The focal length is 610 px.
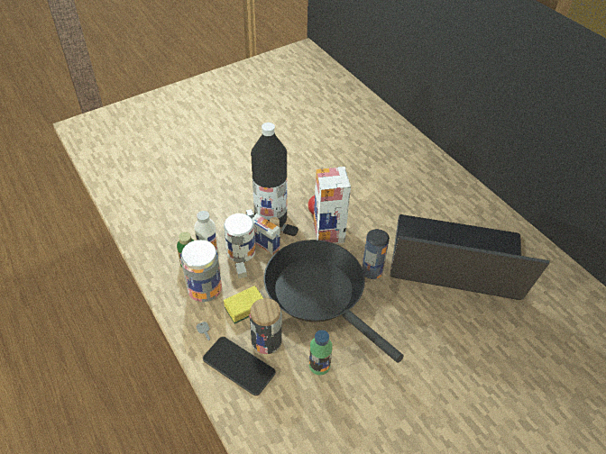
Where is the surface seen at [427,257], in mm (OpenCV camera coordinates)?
(279, 68, 1384)

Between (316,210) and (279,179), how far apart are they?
12.7 cm

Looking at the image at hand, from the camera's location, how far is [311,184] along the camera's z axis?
5.675ft

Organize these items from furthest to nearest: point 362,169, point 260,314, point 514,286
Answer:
point 362,169 > point 514,286 > point 260,314

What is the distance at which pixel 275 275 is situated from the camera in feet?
4.894

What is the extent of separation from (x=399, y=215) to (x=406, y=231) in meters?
0.057

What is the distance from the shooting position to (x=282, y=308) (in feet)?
4.610

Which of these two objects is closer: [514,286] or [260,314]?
[260,314]

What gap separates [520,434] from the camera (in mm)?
1252

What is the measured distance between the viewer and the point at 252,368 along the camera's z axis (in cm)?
132.3

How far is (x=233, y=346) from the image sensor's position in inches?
53.53

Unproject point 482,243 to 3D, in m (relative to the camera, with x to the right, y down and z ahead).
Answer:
(0.456, 0.042, 1.577)

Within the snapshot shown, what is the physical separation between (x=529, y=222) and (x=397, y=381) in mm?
615

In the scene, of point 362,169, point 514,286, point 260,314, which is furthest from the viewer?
point 362,169

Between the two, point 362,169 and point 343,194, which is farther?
point 362,169

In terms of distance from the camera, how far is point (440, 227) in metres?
1.611

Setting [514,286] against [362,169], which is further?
[362,169]

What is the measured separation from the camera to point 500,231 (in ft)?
5.266

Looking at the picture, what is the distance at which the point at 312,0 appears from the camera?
2130mm

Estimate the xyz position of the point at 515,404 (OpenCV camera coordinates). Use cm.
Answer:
(44.1, 36.9, 129.7)

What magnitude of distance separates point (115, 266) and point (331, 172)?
1.478m

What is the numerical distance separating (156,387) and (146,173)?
2.954 feet

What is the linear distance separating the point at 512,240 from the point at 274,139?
26.26 inches
